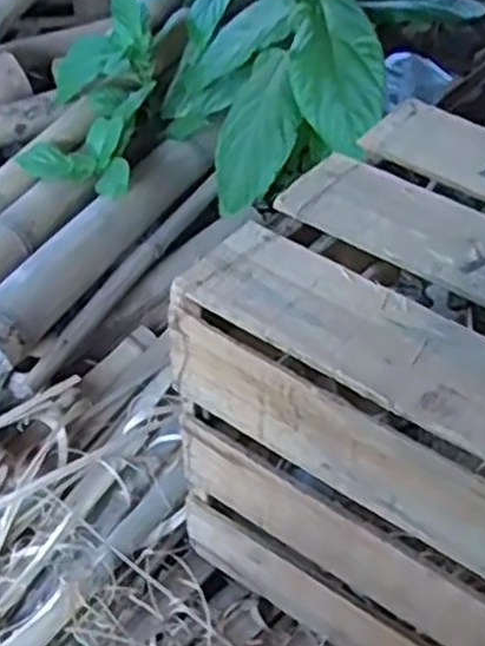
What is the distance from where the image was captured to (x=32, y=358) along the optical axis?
96.7 centimetres

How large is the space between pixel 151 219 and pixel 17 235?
180mm

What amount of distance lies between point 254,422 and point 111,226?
1.712 feet

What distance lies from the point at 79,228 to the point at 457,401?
65.0 centimetres

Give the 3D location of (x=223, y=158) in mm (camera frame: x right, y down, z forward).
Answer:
(-24, -217, 1103)

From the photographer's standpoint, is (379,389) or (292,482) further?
(292,482)

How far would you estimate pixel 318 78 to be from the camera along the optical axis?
1005 millimetres

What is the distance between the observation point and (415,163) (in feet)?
2.361

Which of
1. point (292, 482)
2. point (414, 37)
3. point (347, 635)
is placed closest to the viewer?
point (292, 482)

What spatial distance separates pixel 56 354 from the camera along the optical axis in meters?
0.964

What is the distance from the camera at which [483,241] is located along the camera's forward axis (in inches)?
24.74

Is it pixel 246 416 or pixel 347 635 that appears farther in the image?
pixel 347 635

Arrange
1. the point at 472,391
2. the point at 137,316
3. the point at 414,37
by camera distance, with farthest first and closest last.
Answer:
the point at 414,37 → the point at 137,316 → the point at 472,391

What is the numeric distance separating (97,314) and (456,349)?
0.563 meters

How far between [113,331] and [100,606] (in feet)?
1.254

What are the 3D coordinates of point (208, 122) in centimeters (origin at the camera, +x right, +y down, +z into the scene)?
(-4.8, -28.4, 119.0)

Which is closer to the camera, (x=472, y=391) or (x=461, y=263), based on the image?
(x=472, y=391)

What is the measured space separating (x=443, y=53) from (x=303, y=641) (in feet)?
4.063

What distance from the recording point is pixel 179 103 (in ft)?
3.994

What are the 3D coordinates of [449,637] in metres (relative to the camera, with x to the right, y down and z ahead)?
(0.161, 0.245, 0.614)

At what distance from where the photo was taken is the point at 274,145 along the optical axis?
1043 mm

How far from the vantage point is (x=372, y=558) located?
0.626 meters

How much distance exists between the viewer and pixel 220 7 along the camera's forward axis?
1.207 m
